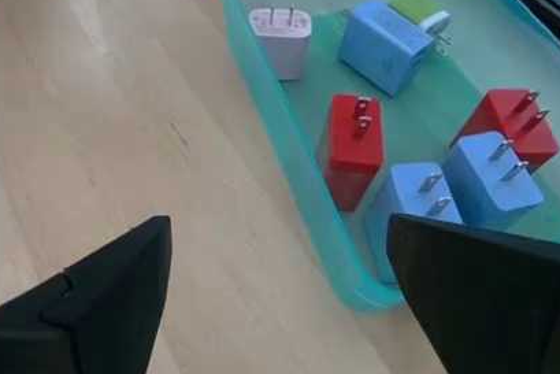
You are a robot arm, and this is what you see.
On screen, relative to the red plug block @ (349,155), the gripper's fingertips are lower.
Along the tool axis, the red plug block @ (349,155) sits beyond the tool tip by 0.126 m.
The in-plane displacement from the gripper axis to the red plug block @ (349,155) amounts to 0.045 m right and 0.025 m down.
